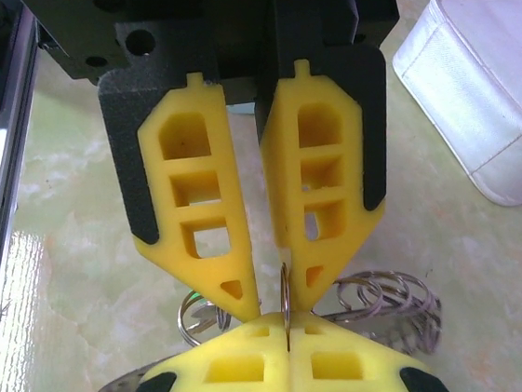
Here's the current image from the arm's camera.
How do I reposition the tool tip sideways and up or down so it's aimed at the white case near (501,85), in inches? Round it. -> right: 9, then up: 1
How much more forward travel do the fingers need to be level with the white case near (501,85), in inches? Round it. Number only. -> 12
